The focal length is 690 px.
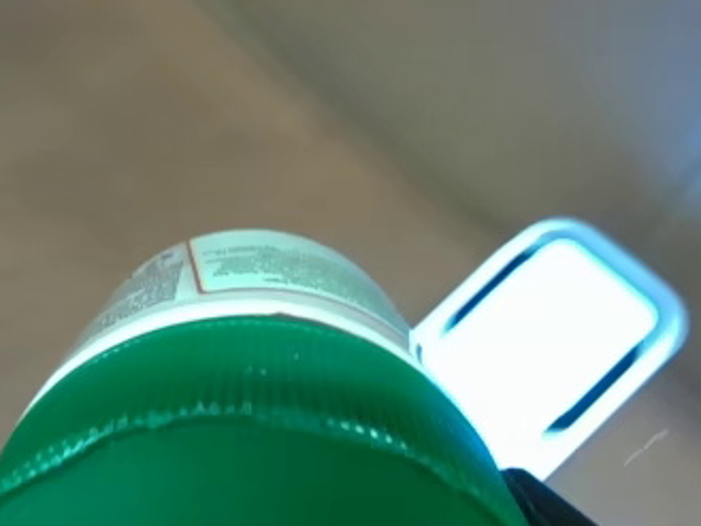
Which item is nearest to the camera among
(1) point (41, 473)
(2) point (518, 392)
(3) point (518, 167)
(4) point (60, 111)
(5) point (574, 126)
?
(1) point (41, 473)

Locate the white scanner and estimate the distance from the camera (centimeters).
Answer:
[557, 326], 34.1 centimeters

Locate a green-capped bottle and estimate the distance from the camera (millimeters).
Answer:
[252,429], 68 millimeters

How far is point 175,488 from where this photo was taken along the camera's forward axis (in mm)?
67

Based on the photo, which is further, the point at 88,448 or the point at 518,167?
the point at 518,167

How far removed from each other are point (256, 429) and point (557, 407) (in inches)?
11.19

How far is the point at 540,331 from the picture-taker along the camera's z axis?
1.118ft

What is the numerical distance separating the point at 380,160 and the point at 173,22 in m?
0.224

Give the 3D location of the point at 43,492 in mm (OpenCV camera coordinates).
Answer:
(-30, 23, 66)

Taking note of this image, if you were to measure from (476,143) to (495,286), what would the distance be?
4.13 inches

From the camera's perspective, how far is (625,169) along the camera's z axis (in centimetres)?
35.5

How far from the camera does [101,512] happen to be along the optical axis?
0.066 m

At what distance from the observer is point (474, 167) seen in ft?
1.416

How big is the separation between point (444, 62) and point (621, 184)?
0.386 feet

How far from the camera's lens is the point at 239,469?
68 millimetres

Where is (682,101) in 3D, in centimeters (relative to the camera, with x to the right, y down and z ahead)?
(14.1, -7.0, 31.5)

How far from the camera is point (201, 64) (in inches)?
21.16

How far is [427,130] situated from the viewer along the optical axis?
44.5 cm

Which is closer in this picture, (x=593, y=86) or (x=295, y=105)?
(x=593, y=86)
